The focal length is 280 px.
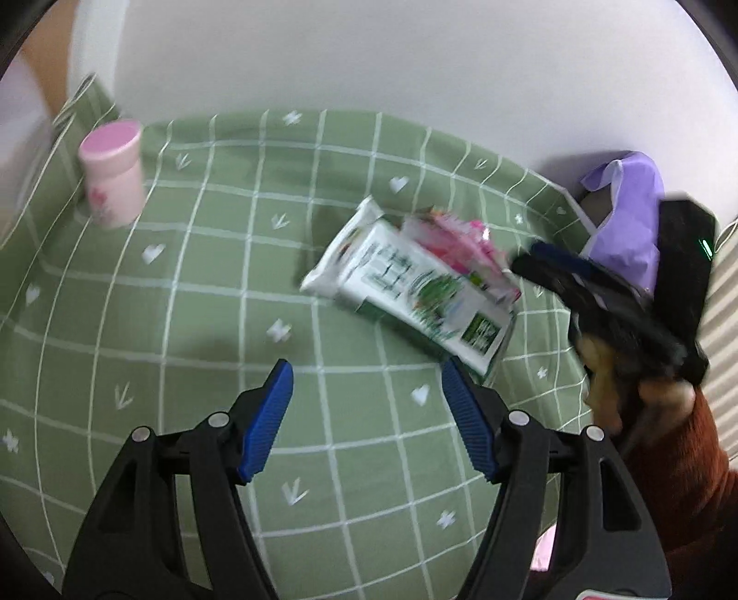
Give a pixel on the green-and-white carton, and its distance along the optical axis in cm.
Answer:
(406, 286), 19.3 cm

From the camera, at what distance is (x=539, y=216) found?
0.342 m

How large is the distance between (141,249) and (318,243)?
134 mm

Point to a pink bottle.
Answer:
(113, 177)

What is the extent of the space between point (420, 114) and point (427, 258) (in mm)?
155

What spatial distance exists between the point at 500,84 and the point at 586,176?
224 mm

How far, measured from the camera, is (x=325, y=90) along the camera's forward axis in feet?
0.653

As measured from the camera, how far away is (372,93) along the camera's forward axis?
0.684 ft

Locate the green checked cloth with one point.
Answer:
(193, 295)

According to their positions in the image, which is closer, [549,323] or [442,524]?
[442,524]

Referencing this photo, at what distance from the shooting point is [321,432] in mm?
145

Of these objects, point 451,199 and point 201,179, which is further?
point 451,199

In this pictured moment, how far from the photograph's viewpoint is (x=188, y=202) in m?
0.179

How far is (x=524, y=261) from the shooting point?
0.167m

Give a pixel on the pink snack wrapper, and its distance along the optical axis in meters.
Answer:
[461,249], 0.219 meters

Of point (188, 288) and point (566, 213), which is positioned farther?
point (566, 213)

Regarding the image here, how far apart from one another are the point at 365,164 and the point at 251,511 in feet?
0.845

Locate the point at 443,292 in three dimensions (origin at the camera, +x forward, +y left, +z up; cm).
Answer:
(19.6, -5.4, 0.4)

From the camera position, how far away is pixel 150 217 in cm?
15.6

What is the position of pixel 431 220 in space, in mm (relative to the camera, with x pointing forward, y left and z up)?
(232, -55, 66)

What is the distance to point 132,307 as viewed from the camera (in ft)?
0.406
